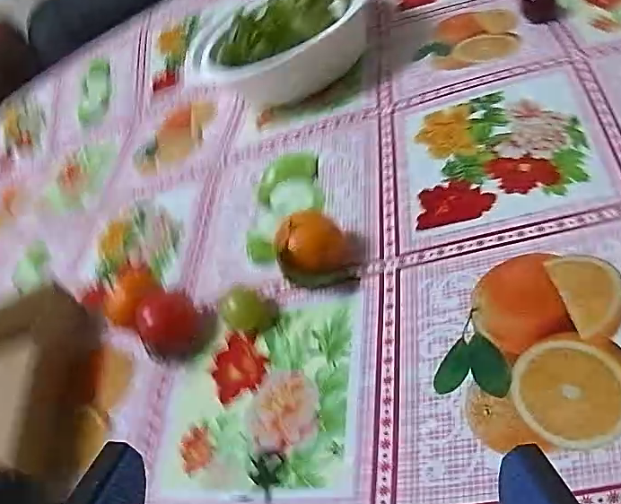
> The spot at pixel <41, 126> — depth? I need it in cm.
56.7 cm
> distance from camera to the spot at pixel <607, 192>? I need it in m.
0.225 m
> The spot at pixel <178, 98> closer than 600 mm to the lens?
yes
